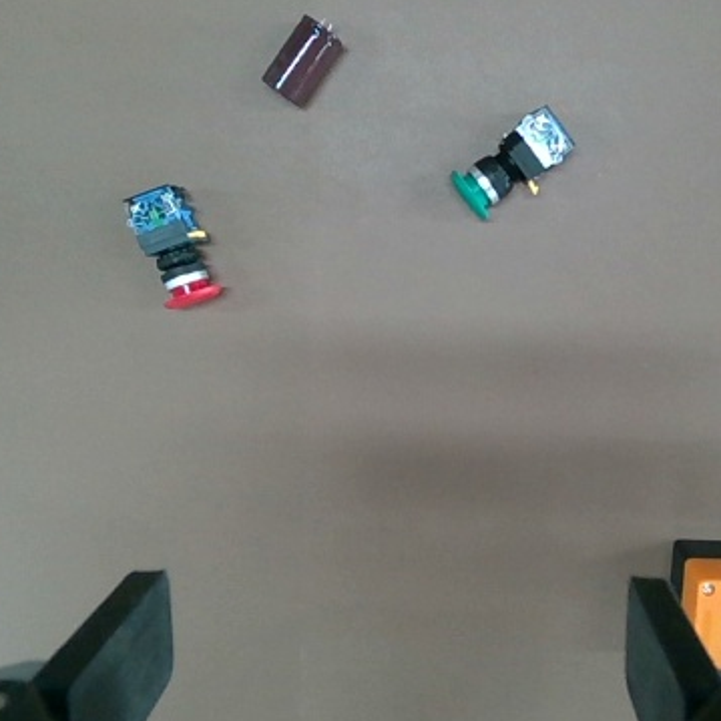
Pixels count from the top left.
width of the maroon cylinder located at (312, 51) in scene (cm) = 3
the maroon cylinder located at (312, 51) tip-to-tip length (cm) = 5
